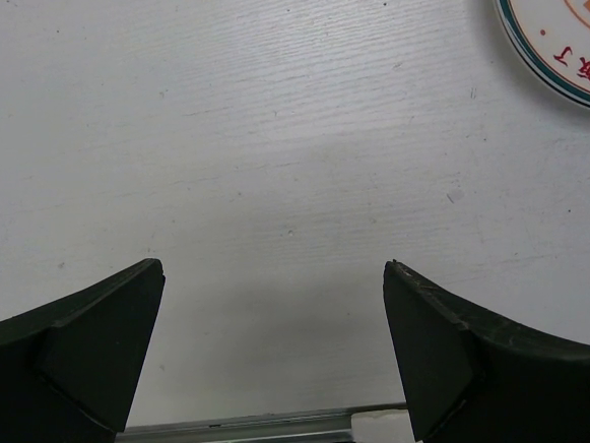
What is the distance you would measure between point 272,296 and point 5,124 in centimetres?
22.0

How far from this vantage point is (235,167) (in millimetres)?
262

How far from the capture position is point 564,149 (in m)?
0.247

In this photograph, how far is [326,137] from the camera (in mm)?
255

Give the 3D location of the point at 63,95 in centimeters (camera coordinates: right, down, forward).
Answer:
(-15.6, -8.5, 26.2)

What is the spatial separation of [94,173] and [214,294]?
117 millimetres

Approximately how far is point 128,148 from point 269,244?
0.115m

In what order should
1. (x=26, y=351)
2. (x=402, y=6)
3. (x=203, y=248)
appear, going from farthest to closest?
(x=203, y=248), (x=402, y=6), (x=26, y=351)

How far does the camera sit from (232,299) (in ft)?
0.910

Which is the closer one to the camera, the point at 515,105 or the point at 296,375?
the point at 515,105

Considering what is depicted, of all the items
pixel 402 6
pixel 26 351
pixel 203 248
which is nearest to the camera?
pixel 26 351

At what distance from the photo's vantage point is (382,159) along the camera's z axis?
25.5 centimetres

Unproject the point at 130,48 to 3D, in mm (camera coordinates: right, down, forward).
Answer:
(-106, -112, 254)

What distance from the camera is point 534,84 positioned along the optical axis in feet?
0.794

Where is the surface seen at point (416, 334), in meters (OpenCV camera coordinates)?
(0.034, 0.032, 0.111)

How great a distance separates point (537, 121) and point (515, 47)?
0.159ft

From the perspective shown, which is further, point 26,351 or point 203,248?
point 203,248

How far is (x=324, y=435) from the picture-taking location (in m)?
0.288

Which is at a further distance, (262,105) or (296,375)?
(296,375)

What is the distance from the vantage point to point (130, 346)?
12.0 centimetres

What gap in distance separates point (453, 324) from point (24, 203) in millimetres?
298

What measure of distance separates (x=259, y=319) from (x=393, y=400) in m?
0.112

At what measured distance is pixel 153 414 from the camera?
0.975ft
